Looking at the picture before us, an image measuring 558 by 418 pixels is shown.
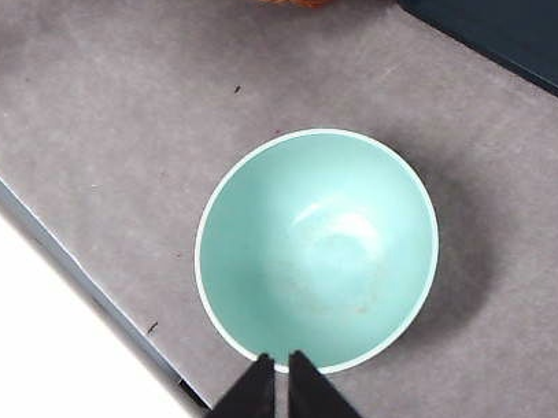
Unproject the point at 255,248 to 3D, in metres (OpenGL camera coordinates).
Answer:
(-0.013, -0.022, -0.344)

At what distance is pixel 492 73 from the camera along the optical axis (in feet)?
1.142

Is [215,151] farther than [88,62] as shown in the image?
No

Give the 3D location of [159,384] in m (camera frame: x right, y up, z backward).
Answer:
(-0.070, -0.103, -0.358)

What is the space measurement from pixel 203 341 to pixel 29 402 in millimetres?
119

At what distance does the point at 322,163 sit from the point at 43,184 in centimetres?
20.9

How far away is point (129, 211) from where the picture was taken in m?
0.399

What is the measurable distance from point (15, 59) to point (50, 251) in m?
0.158

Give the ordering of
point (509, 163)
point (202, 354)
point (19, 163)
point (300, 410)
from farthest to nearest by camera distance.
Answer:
point (19, 163)
point (202, 354)
point (509, 163)
point (300, 410)

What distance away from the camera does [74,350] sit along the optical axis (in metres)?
0.382

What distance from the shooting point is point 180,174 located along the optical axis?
1.297 ft

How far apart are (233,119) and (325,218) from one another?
94 millimetres

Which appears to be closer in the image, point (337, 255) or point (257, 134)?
point (337, 255)

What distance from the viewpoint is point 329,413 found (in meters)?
0.094

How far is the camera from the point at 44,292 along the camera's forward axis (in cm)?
40.1

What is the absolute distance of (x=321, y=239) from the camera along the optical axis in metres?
0.350

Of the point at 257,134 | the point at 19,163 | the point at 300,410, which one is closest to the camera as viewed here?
the point at 300,410

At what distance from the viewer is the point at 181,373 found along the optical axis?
356 mm

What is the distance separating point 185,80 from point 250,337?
19.0 centimetres

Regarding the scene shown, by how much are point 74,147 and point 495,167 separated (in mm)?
275

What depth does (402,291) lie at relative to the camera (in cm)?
31.3

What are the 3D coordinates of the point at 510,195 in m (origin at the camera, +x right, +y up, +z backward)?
(0.122, 0.007, -0.326)

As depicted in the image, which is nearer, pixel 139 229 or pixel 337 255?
pixel 337 255
